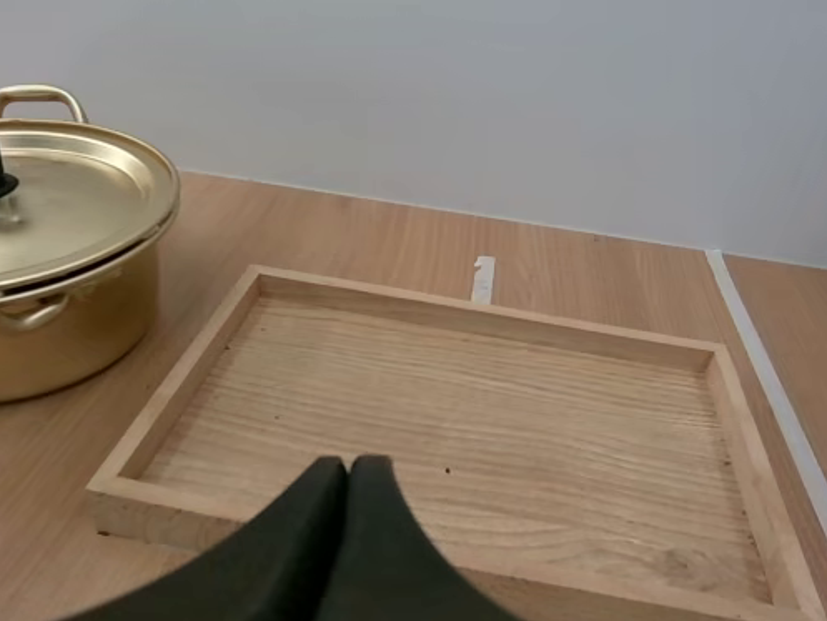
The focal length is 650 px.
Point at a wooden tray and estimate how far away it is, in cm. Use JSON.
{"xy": [581, 462], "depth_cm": 28.3}
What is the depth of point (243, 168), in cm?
49.3
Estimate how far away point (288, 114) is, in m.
0.462
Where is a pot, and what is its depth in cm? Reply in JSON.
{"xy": [27, 222], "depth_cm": 27.9}
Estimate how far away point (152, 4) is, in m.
0.431
